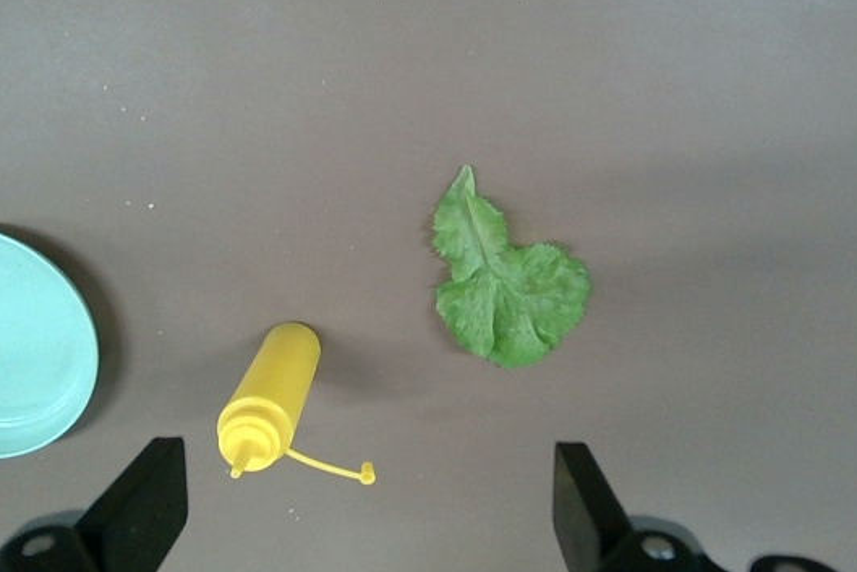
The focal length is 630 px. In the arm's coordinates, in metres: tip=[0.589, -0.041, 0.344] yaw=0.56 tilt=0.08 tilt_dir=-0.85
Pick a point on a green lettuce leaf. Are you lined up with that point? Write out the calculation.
Green lettuce leaf: pixel (512, 298)
Spot straight below the gripper: (393, 219)
Offset right in the picture: about 0.095 m
Offset up in the picture: about -0.064 m
Picture right, in the arm's axes = (cos(yaw), sin(yaw)) = (cos(0.56), sin(0.56)) = (0.847, 0.531)
Picture up, in the arm's axes = (-sin(yaw), cos(yaw)) = (-0.531, 0.847)
Move = offset right * picture right + offset up * picture up = 0.095 * (0.847, 0.531) + (-0.064) * (-0.531, 0.847) = (0.114, -0.004) m
Goal = tip + move = (0.589, -0.041) + (0.114, -0.004) = (0.703, -0.045) m
Length of the move = sqrt(0.114^2 + (-0.004)^2) = 0.114 m
Lined up (within 0.02 m)? 0.114 >= 0.02, so no
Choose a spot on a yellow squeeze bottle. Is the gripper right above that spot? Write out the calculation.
Yellow squeeze bottle: pixel (260, 418)
Spot straight below the gripper: (393, 219)
Offset right in the picture: about -0.082 m
Offset up in the picture: about -0.096 m
Picture right, in the arm's axes = (cos(yaw), sin(yaw)) = (cos(0.56), sin(0.56)) = (0.847, 0.531)
Picture up, in the arm's axes = (-sin(yaw), cos(yaw)) = (-0.531, 0.847)
Move = offset right * picture right + offset up * picture up = -0.082 * (0.847, 0.531) + (-0.096) * (-0.531, 0.847) = (-0.018, -0.125) m
Goal = tip + move = (0.589, -0.041) + (-0.018, -0.125) = (0.571, -0.166) m
Length of the move = sqrt((-0.018)^2 + (-0.125)^2) = 0.126 m
Lined up (within 0.02 m)? 0.126 >= 0.02, so no
